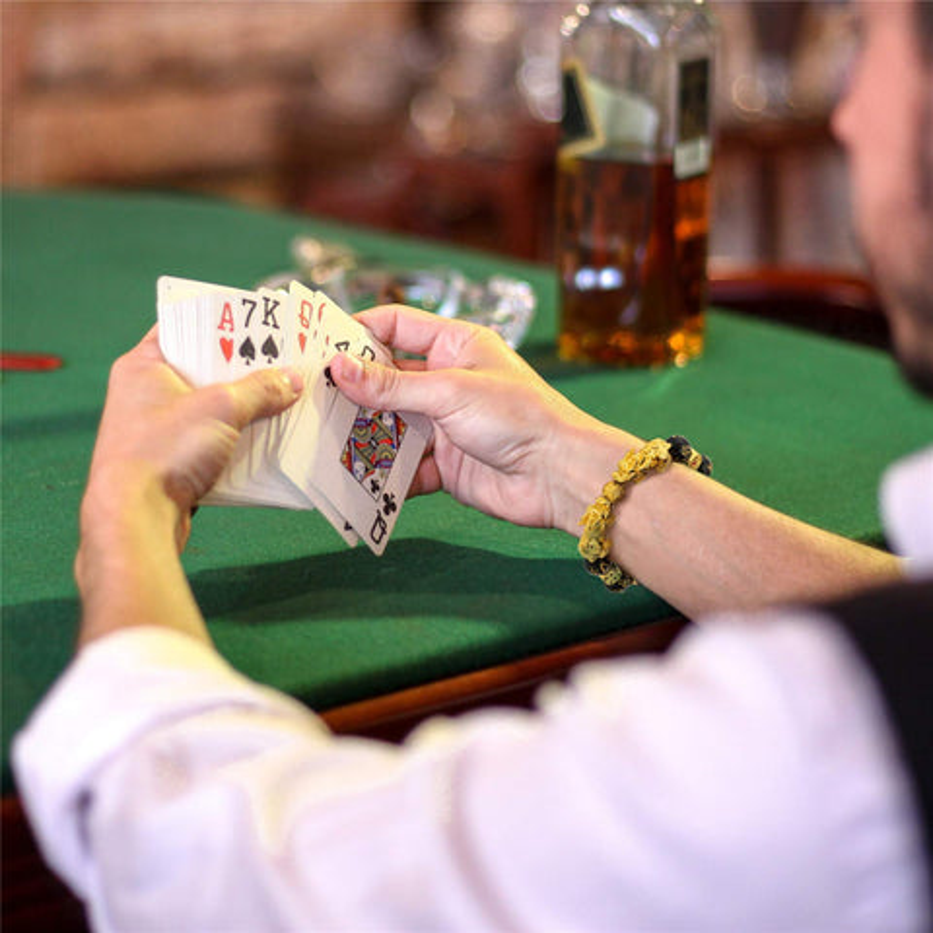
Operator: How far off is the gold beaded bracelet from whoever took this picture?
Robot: About 0.873 meters.
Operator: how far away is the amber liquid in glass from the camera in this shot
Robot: It's about 1.146 meters away.
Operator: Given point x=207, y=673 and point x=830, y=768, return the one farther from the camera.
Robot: The farther one is point x=207, y=673.
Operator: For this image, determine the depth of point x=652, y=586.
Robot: Somewhere near 0.847 meters.
